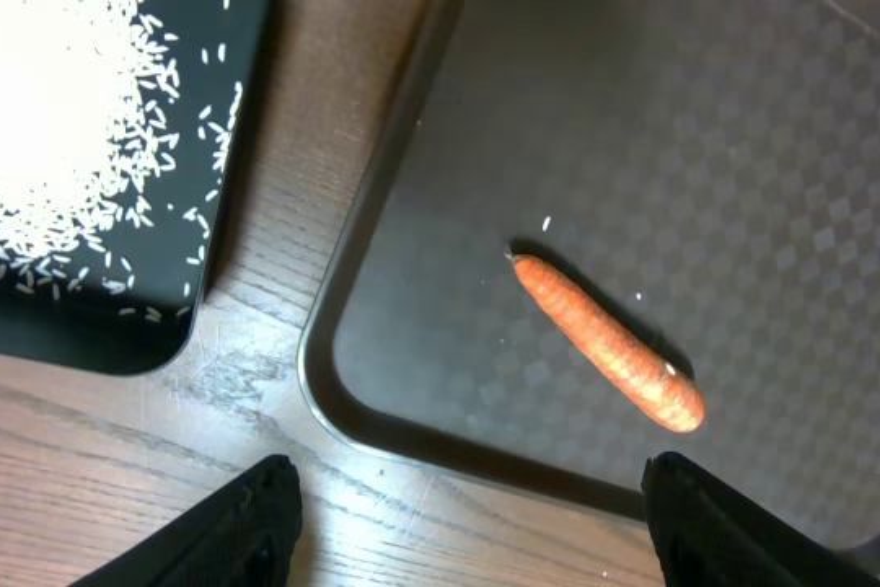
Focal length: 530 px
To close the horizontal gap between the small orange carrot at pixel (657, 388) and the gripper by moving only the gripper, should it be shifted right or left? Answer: right
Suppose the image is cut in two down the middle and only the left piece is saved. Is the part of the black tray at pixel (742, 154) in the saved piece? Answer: no
